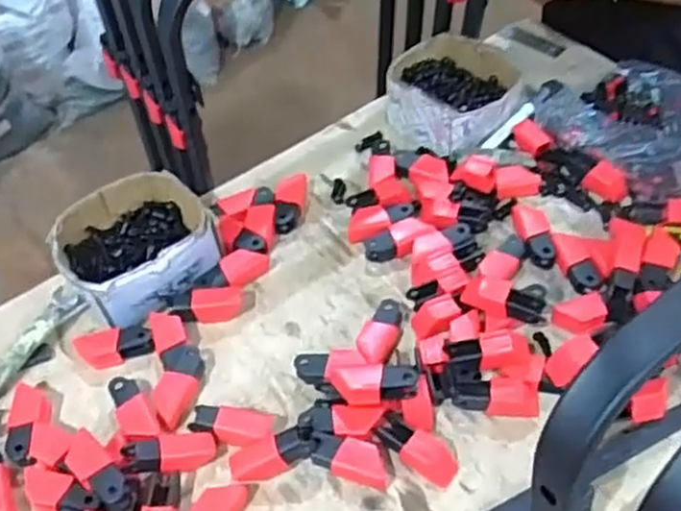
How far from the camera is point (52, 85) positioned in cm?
258.3

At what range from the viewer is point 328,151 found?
107.2cm

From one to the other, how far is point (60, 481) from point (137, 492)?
0.08 meters

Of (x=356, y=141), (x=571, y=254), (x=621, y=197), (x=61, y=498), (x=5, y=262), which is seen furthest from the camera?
(x=5, y=262)

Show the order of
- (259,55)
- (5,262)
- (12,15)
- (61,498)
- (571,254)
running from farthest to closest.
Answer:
(259,55) → (12,15) → (5,262) → (571,254) → (61,498)

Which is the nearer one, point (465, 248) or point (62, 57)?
point (465, 248)

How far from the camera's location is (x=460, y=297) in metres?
0.83

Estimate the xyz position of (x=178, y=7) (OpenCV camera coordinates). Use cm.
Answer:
(-17.1, -26.1, 77.5)

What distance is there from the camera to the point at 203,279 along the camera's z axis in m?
0.88

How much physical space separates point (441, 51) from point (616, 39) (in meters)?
0.29

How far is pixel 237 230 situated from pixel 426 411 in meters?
0.35

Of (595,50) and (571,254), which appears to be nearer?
(571,254)

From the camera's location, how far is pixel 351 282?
2.932 ft

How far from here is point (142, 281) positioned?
0.83 metres

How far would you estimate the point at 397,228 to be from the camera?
36.36 inches

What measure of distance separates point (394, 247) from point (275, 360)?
209mm

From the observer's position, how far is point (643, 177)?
952 millimetres

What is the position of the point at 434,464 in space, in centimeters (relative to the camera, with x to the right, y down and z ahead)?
(9.2, 20.5, 71.6)

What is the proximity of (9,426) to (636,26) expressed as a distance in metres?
1.03

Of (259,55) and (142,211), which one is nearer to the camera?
(142,211)

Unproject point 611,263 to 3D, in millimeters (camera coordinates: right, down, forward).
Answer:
(315, 10, 844)

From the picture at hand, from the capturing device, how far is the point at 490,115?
1002mm

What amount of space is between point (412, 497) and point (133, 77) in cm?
67.7
